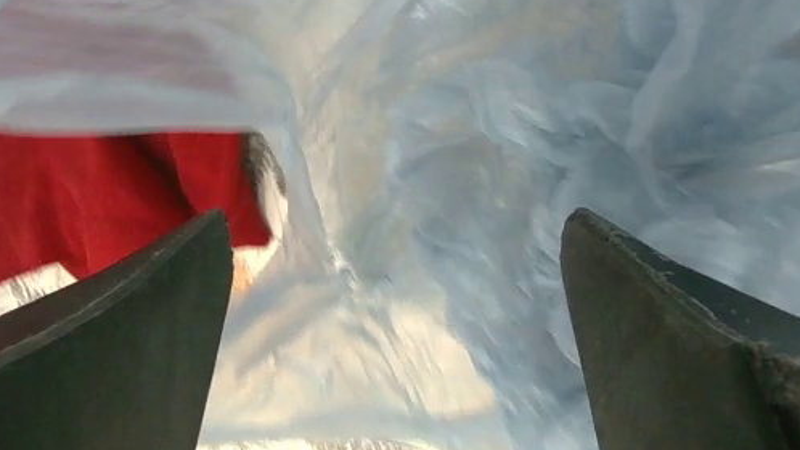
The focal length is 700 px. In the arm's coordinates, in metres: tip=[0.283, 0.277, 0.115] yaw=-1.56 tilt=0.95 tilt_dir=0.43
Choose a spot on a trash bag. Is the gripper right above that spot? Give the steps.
Trash bag: pixel (691, 18)
Where the gripper would land: (547, 181)
Gap right in the image ≈ 0.046 m
Gap up in the image ≈ 0.053 m
Image right, in the arm's axes = (cos(yaw), sin(yaw)) = (cos(-1.56), sin(-1.56)) = (0.011, -1.000)
Image up, in the arm's axes = (-sin(yaw), cos(yaw)) = (1.000, 0.011)
Move = gap right · image right + gap up · image up = 0.046 · (0.011, -1.000) + 0.053 · (1.000, 0.011) = (0.054, -0.045) m
New position = tip + move = (0.283, 0.277) + (0.054, -0.045) = (0.337, 0.232) m
Distance to move = √(0.054² + (-0.045)²) = 0.070 m
Lined up (within 0.02 m)? 0.070 ≥ 0.02, so no
